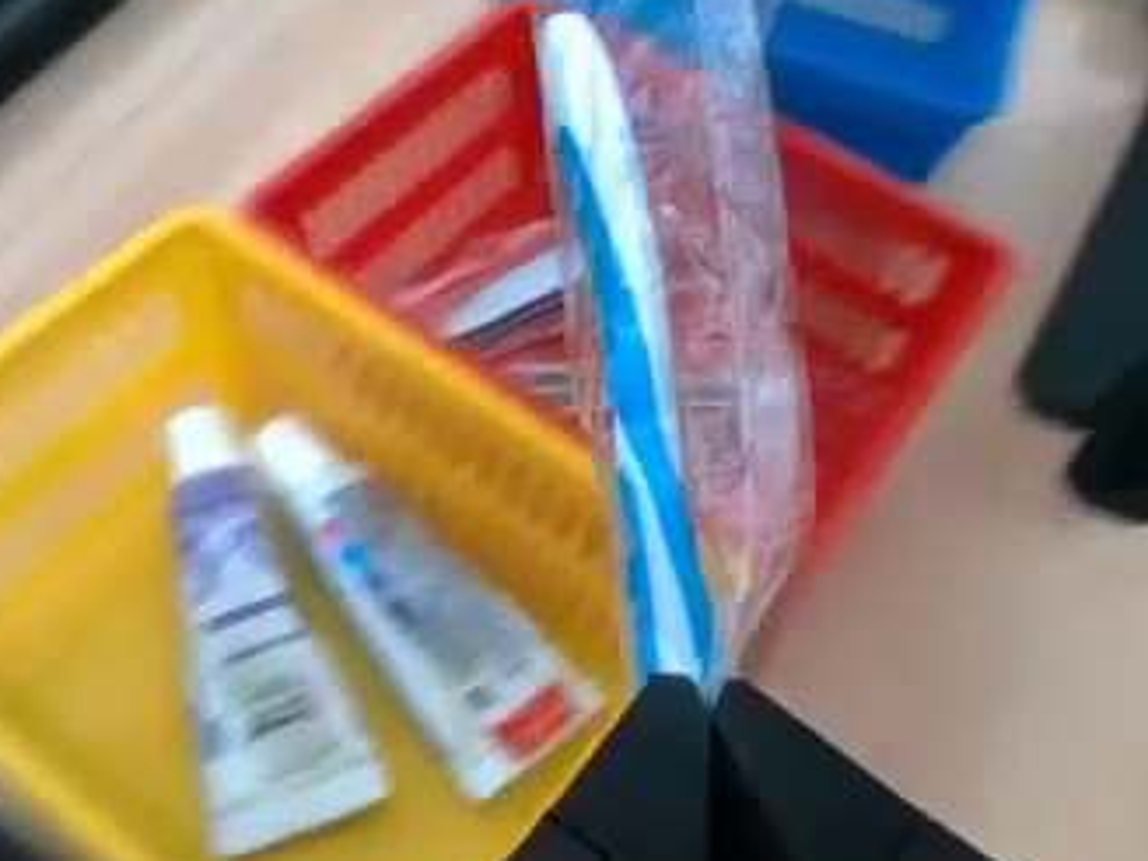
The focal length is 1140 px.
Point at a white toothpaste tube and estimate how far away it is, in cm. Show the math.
Location: (502, 701)
Endpoints: (259, 467), (546, 755)
Size in pixels = sqrt((546 - 259)^2 + (755 - 467)^2) = 407 px
Real size: about 9.5 cm
Depth = focal length * real size / size in pixels = 1140 * 9.5 / 407 = 26.6 cm
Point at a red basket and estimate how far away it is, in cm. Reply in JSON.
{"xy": [418, 183], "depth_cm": 29.9}
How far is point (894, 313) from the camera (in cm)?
29.8
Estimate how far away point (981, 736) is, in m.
0.27
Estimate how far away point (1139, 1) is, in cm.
42.4
